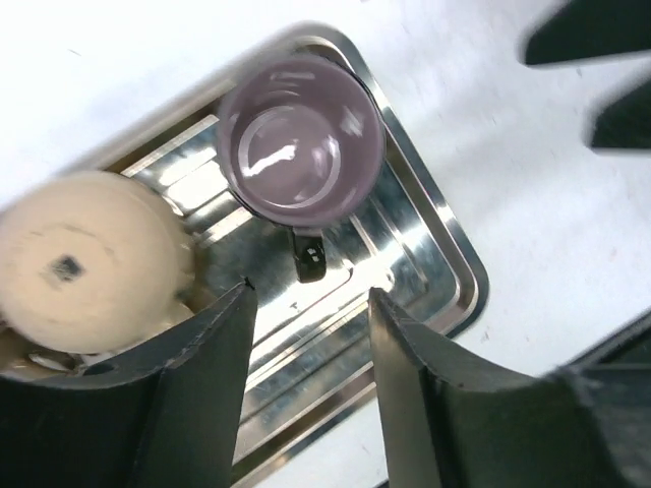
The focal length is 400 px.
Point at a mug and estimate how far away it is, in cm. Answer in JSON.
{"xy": [98, 254], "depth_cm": 19.1}
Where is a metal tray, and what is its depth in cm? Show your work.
Pixel: (403, 244)
Edge pixels: (192, 90), (371, 397)
Apparent size = sqrt((371 - 192)^2 + (397 - 90)^2) = 355 px
True size: about 26.3 cm
Distance = focal length * true size / apparent size = 400 * 26.3 / 355 = 29.6 cm
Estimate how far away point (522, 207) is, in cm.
32.7
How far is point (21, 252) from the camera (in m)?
0.18
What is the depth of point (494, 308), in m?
0.33
